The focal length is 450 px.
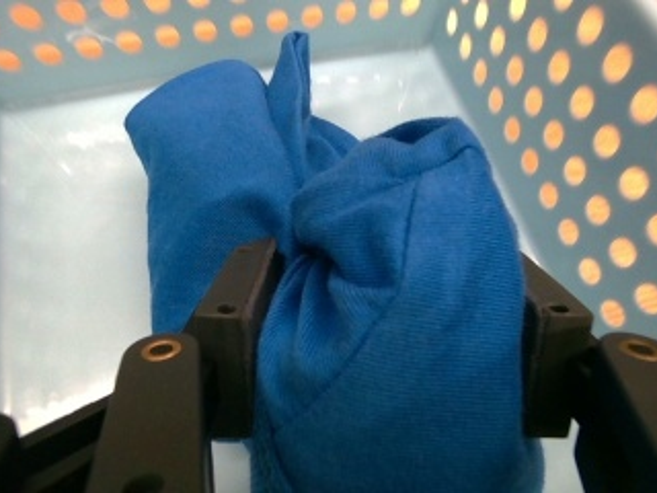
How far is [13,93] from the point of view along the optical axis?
17.5cm

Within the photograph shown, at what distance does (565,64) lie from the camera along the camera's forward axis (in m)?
0.141

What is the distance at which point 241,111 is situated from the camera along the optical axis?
12.0 cm

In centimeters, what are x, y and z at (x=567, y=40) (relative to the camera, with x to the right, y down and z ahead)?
(7.4, -6.4, 13.8)

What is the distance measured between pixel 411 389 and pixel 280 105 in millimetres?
89

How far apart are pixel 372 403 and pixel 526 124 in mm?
136

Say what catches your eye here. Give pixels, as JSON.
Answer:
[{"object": "bunched blue cloth", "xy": [372, 309]}]

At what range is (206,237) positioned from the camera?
0.100 metres

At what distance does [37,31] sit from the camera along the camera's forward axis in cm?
15.9

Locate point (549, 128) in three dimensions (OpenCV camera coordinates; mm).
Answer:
(75, -40, 152)

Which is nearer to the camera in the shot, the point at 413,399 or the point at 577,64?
the point at 413,399

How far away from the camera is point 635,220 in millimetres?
128

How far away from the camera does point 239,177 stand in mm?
101

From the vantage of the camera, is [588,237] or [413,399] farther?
[588,237]

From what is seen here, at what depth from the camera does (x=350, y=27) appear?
19.6cm

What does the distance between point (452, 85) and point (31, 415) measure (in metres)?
0.205

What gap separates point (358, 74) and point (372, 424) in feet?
0.573
